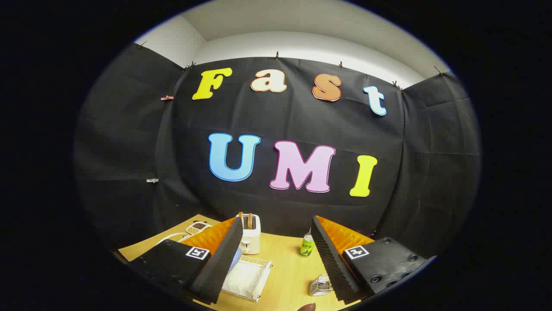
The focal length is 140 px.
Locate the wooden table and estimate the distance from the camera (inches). (285,258), 19.6 in
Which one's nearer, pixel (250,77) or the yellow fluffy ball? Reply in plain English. This image doesn't seem to have a yellow fluffy ball in it.
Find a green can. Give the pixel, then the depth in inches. (306,246), 19.3 in
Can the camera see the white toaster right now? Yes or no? yes
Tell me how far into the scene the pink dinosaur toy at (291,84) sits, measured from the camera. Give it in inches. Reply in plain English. There isn't a pink dinosaur toy in this view.
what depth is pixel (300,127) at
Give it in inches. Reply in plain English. Roughly 29.5 in.
